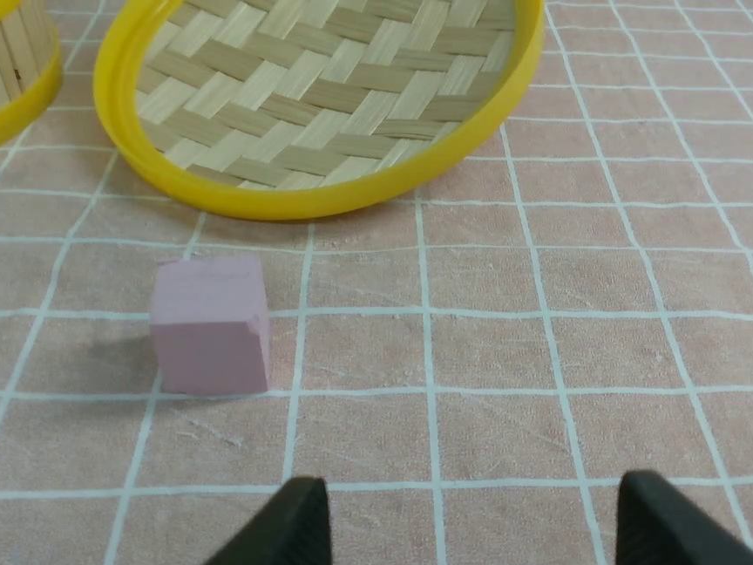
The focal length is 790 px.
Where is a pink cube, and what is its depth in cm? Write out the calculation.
Location: (208, 321)
Edge pixels: (204, 258), (215, 394)
Size in the image = sqrt((215 - 204)^2 + (394 - 258)^2) = 136 px
Physical size: about 4.7 cm
Depth = focal length * physical size / size in the image = 790 * 4.7 / 136 = 27.3 cm
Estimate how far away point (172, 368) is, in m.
0.265
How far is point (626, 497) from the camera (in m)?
0.111
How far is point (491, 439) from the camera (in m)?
0.268
